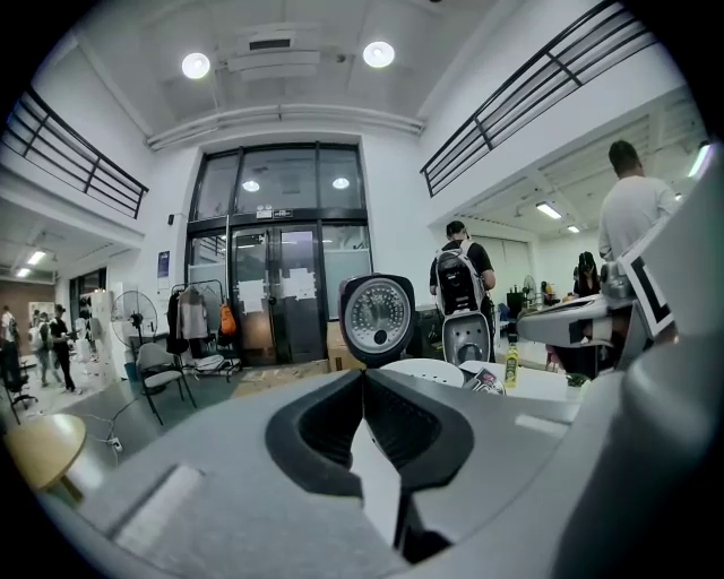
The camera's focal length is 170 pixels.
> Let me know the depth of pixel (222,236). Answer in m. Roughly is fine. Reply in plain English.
Pixel (222,236) sits about 2.5 m away.
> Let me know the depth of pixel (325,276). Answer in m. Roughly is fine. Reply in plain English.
Pixel (325,276) sits about 2.9 m away.
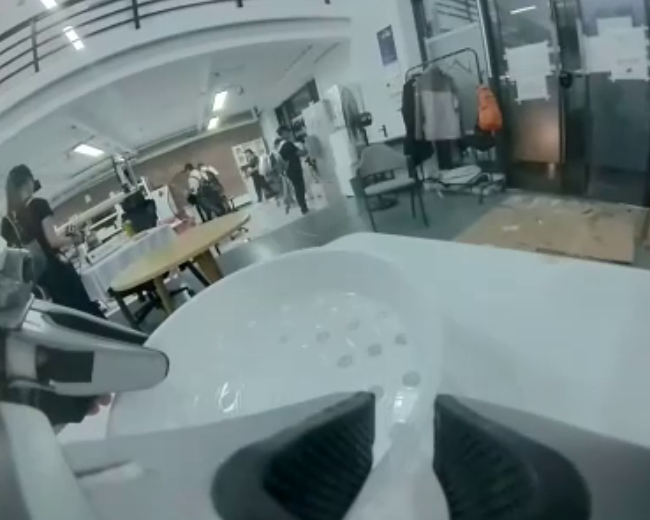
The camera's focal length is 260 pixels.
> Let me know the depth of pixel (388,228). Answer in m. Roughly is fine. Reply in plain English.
Pixel (388,228) sits about 2.5 m away.
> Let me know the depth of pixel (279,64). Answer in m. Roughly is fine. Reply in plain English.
Pixel (279,64) sits about 4.2 m away.
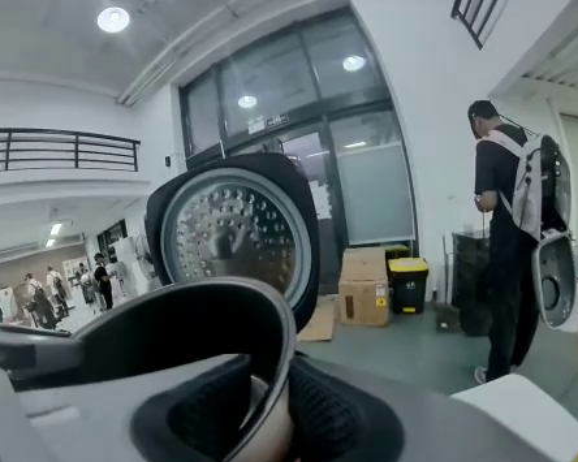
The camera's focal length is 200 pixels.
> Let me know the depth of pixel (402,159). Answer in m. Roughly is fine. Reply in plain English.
Pixel (402,159) sits about 2.3 m away.
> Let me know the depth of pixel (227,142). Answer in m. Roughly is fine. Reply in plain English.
Pixel (227,142) sits about 3.1 m away.
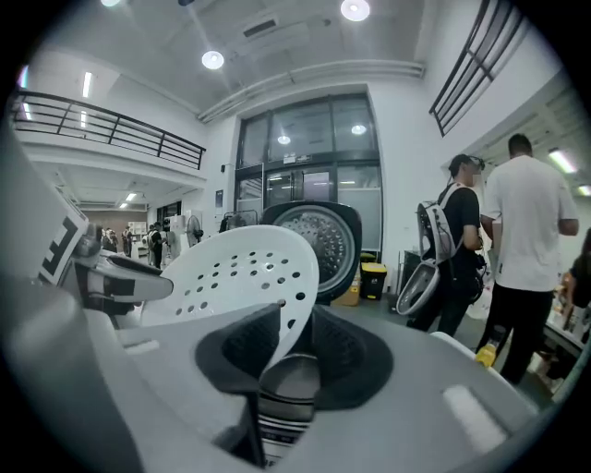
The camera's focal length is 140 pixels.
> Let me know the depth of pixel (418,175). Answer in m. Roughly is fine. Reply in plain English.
Pixel (418,175) sits about 1.9 m away.
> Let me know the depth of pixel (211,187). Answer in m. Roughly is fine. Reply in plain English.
Pixel (211,187) sits about 3.4 m away.
